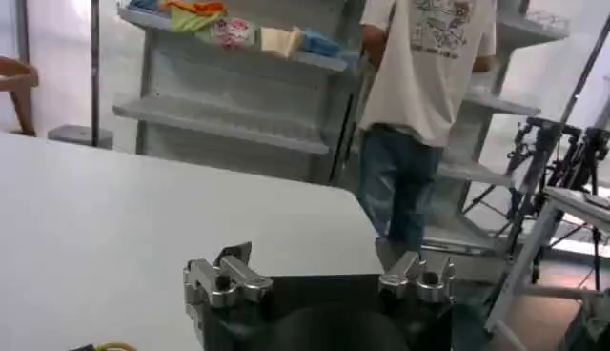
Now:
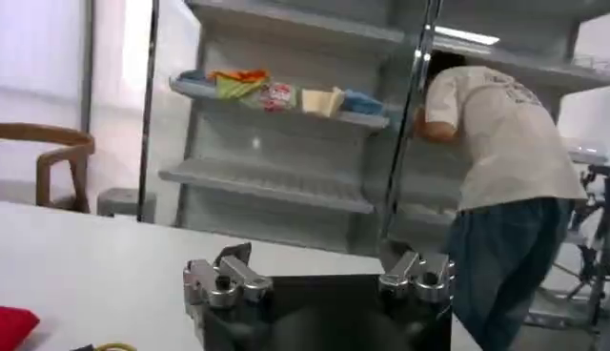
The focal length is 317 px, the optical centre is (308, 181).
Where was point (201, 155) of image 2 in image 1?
[159, 93]
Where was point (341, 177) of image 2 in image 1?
[302, 121]
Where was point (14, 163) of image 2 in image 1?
out of view
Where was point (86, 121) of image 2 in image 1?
[25, 50]
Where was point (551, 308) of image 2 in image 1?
[479, 241]
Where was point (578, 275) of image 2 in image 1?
[505, 214]
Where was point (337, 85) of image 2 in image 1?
[297, 24]
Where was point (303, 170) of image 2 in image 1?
[264, 112]
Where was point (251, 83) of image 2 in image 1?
[207, 16]
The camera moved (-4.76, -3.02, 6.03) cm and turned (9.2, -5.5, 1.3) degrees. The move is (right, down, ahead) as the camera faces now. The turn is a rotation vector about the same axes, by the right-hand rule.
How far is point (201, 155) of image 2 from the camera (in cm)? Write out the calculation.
In image 1: (159, 93)
Lens distortion: small
With the camera's turn undone = (159, 93) rotated by (-9.2, 5.5, -1.3) degrees = (197, 151)
Parallax in x = 197 - 201 = -4 px, too small to triangulate
Depth by eye: about 164.9 cm
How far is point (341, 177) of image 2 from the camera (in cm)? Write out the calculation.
In image 1: (302, 121)
Lens distortion: small
With the camera's turn undone = (302, 121) rotated by (-9.2, 5.5, -1.3) degrees = (332, 172)
Parallax in x = 332 - 341 = -9 px, too small to triangulate
Depth by eye: about 166.6 cm
